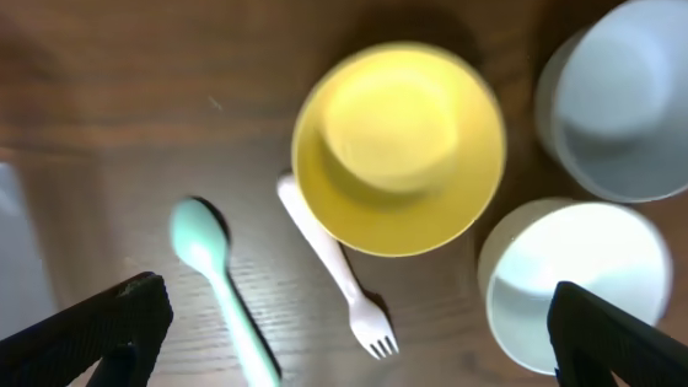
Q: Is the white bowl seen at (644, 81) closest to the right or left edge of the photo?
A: Right
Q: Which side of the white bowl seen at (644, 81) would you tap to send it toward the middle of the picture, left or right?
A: Right
